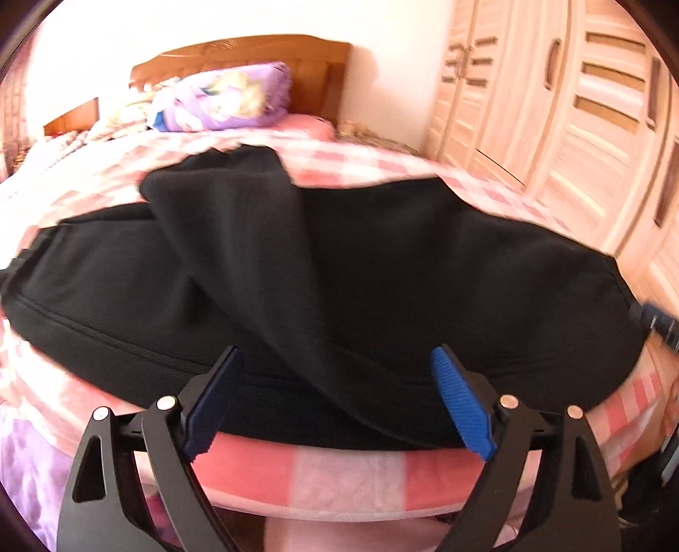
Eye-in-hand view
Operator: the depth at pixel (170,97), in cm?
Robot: 85.5 cm.
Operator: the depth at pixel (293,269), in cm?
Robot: 14.9 cm.
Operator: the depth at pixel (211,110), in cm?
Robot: 90.8 cm.
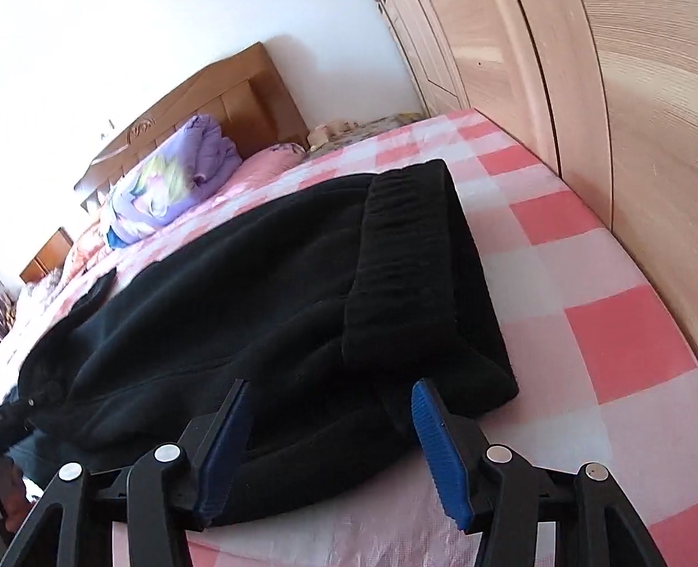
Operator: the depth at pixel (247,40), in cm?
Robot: 143.3 cm.
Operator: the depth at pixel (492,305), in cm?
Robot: 15.7 cm.
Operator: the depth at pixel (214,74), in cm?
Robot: 149.1 cm.
